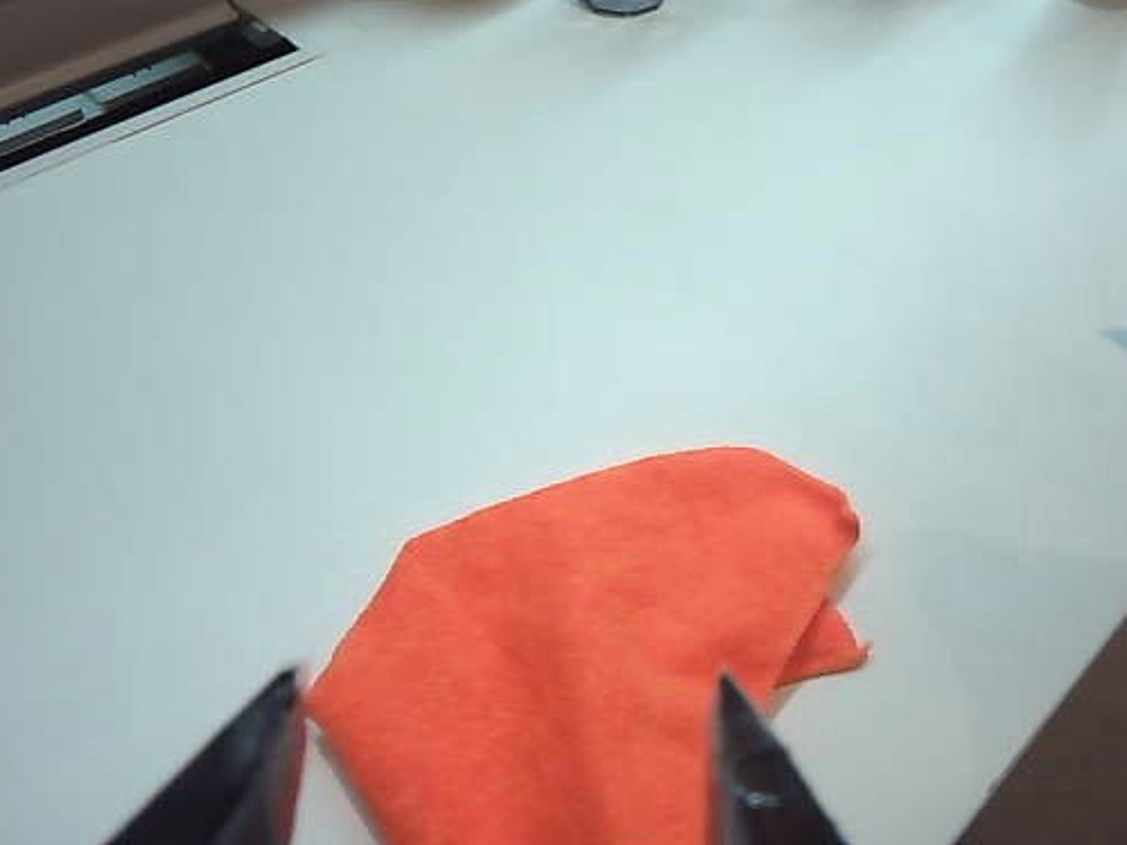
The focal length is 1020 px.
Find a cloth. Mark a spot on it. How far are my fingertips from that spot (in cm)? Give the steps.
Where the fingertips would meet: at (503, 716), depth ≈ 9.5 cm
Cloth: at (518, 697), depth ≈ 34.8 cm
Forward = object depth - fingertip depth = 34.8 - 9.5 = 25.3 cm
Right of the fingertips ≈ -2.0 cm
Down from the fingertips ≈ 9.5 cm
Distance = sqrt(forward^2 + right^2 + down^2) = sqrt(25.3^2 + (-2.0)^2 + 9.5^2) = 27.1 cm
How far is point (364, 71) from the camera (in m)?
0.645
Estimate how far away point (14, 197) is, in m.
0.556
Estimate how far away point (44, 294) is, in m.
0.505
